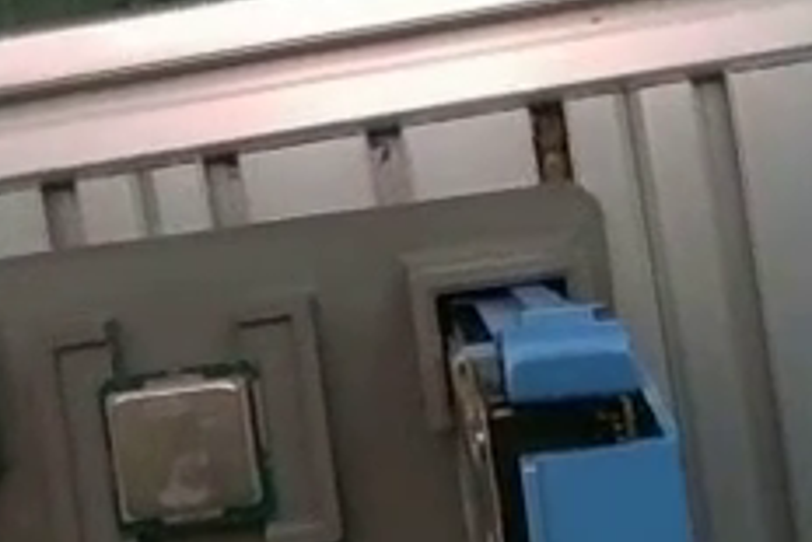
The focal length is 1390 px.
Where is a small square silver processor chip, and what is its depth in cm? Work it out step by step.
Position in the image: (180, 428)
Opposite edges: (175, 376), (196, 525)
Apparent size = √((196 − 175)² + (525 − 376)²) = 150 px
Actual size ≈ 3.5 cm
Depth = focal length × actual size ÷ apparent size = 1390 × 3.5 ÷ 150 = 32.4 cm
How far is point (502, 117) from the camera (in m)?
0.337
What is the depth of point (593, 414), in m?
0.182
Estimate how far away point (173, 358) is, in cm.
32.4
